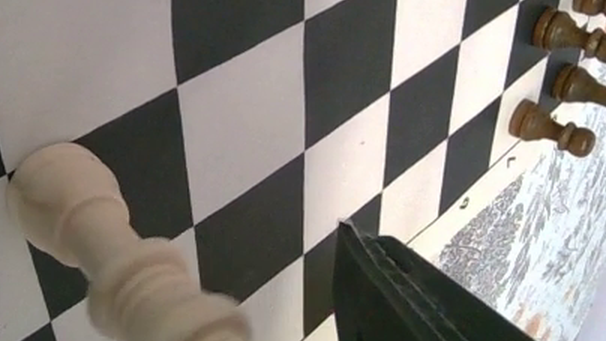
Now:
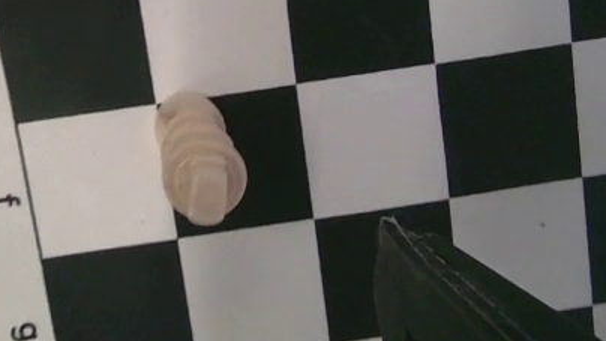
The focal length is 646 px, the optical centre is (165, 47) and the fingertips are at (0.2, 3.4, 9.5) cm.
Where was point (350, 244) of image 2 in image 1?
[226, 234]
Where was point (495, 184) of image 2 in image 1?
[337, 121]
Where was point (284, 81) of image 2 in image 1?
[163, 88]
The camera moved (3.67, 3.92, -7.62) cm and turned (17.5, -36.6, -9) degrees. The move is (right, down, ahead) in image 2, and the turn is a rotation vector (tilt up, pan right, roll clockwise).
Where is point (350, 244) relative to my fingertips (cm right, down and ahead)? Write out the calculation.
Match in image 1: (226, 234)
Lens distortion: small
With the camera's turn undone = (226, 234) rotated by (-17.5, 36.6, 9) degrees = (742, 662)
Parallax in y = 662 - 244 = 418 px
Pixels from centre = 662 - 47 = 615 px
Depth = (focal length * move down - pixels from centre * move ahead) / parallax = (646 * 3.92 - 615 * (-7.62)) / 418 = (2532.32 - (-4686.3)) / 418 = 7218.62 / 418 = 17.3 cm
Right of the camera = (x - centre x) * depth / focal length = (350 - 165) * 17.3 / 646 = 5.0 cm
Down from the camera = (y - centre y) * depth / focal length = (244 - 47) * 17.3 / 646 = 5.3 cm
From the fingertips = (right, down, depth) - fingertips = (5.0, 5.3, 17.3) - (0.2, 3.4, 9.5) = (4.8, 1.9, 7.8) cm
Would closing now pinch that exact spot? no
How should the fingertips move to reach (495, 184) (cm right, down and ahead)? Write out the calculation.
Match in image 1: (337, 121)
Lens distortion: small
With the camera's turn undone = (337, 121) rotated by (-17.5, 36.6, 9) degrees = (1007, 554)
Parallax in x = 1007 - 495 = 512 px
Pixels from centre = 1007 - 165 = 842 px
Depth = (focal length * move right - pixels from centre * move ahead) / parallax = (646 * 3.67 - 842 * (-7.62)) / 512 = (2370.82 - (-6416.04)) / 512 = 8786.86 / 512 = 17.2 cm
Right of the camera = (x - centre x) * depth / focal length = (495 - 165) * 17.2 / 646 = 8.8 cm
Down from the camera = (y - centre y) * depth / focal length = (184 - 47) * 17.2 / 646 = 3.6 cm
From the fingertips = (right, down, depth) - fingertips = (8.8, 3.6, 17.2) - (0.2, 3.4, 9.5) = (8.6, 0.2, 7.7) cm
Would closing now pinch that exact spot? no
